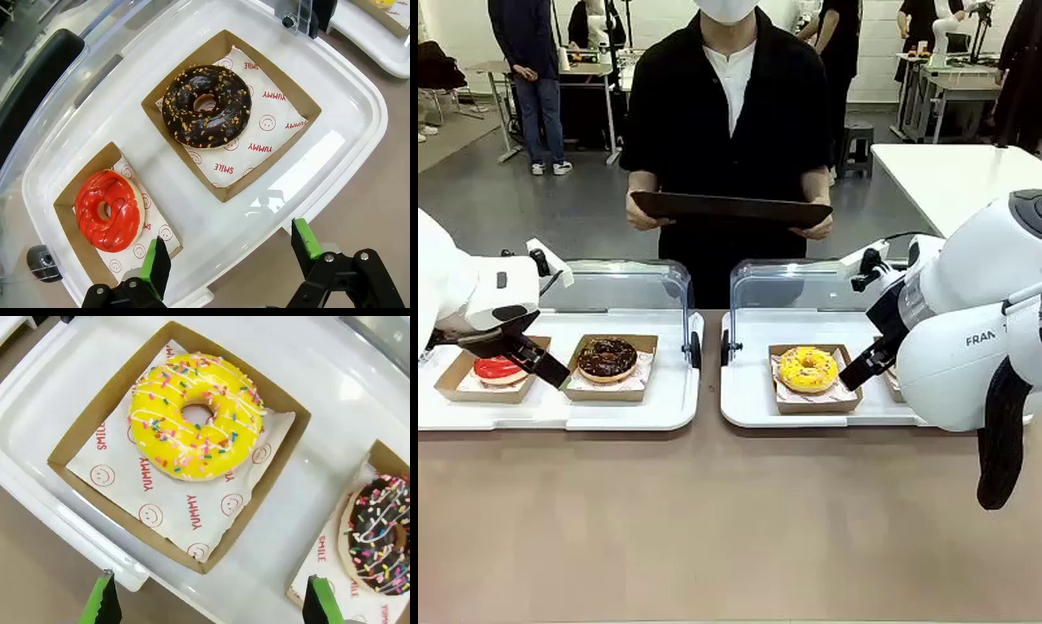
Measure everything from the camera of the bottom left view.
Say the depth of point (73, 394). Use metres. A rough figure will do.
Roughly 0.25 m.

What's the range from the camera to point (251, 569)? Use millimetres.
Roughly 242 mm.

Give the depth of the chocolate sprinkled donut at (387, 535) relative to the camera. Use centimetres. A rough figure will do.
Roughly 22 cm.

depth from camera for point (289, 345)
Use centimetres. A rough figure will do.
Roughly 29 cm.

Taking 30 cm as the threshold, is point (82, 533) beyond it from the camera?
No.

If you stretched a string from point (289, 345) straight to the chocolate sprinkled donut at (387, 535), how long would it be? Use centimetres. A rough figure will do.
Roughly 18 cm.

